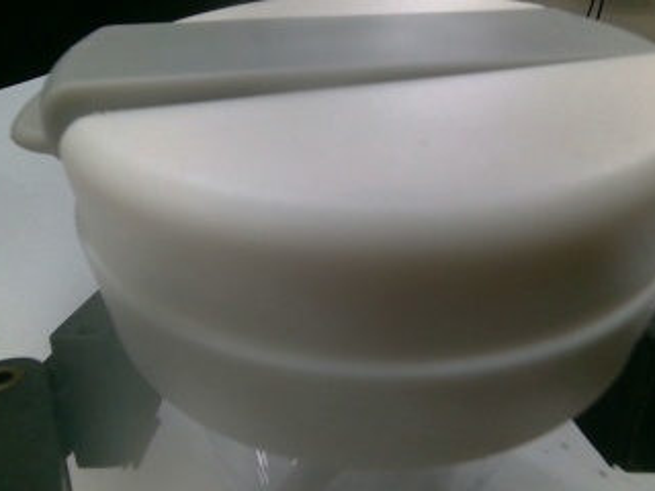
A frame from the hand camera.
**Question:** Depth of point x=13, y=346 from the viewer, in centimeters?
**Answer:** 16.6 cm

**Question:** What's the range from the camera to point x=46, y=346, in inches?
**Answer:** 6.5 in

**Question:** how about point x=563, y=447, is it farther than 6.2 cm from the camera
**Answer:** yes

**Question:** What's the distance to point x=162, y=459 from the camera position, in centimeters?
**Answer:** 13.2 cm

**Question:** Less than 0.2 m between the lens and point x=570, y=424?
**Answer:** yes

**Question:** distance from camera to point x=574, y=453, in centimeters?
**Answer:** 13.1 cm

